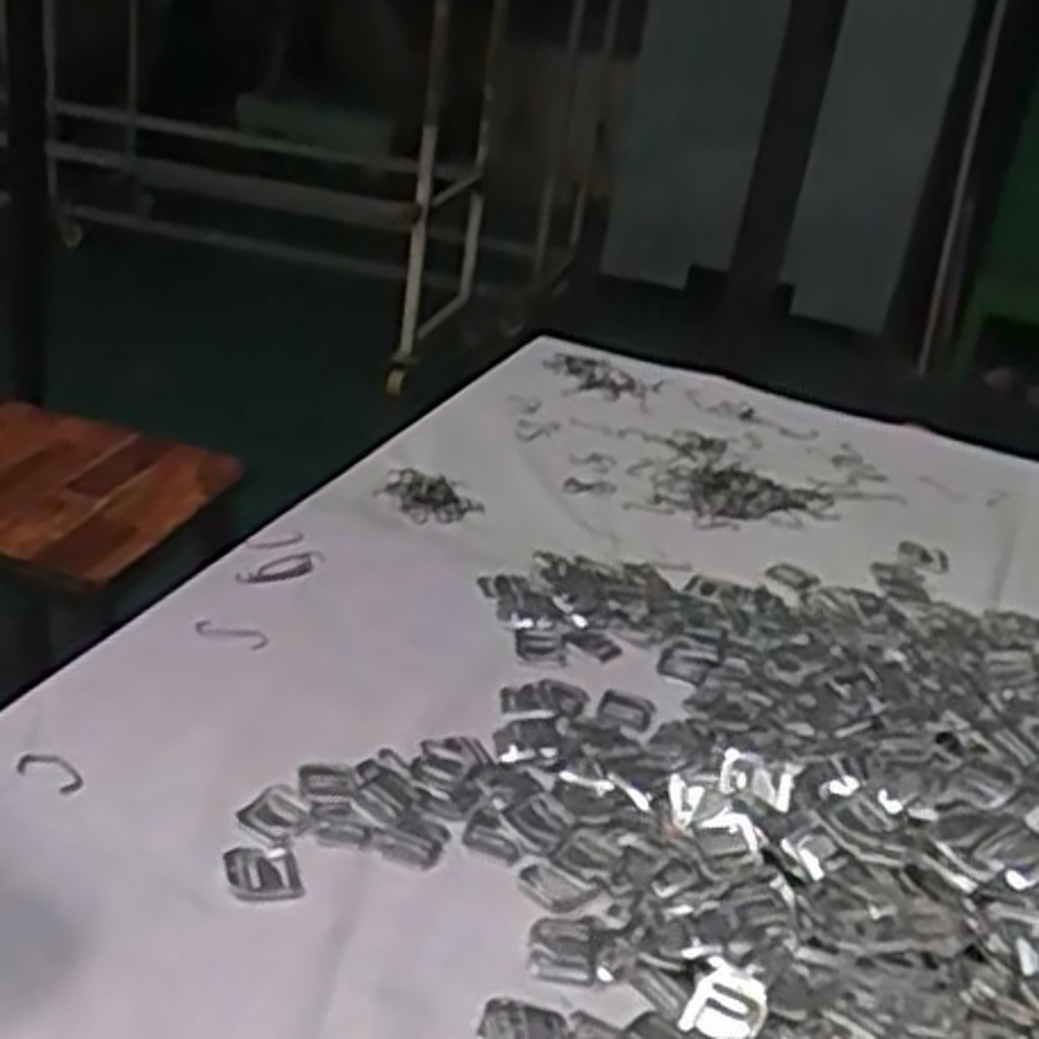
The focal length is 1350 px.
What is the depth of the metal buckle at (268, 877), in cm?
63.7
